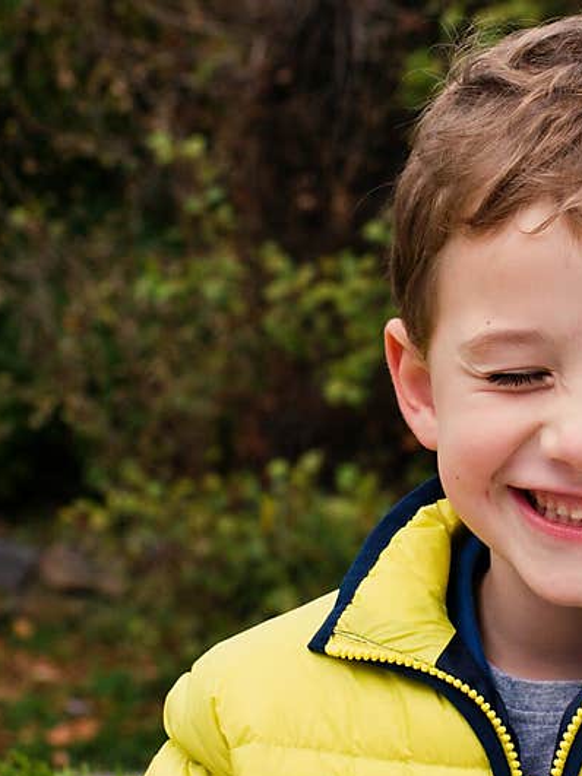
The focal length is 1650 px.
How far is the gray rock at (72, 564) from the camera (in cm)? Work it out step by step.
Opposite edges: (38, 567), (95, 567)
Actual size ≈ 26.7 cm
Size in pixels = 95 - 38 = 57 px
Distance = focal length * actual size / size in pixels = 1650 * 26.7 / 57 = 772.9 cm
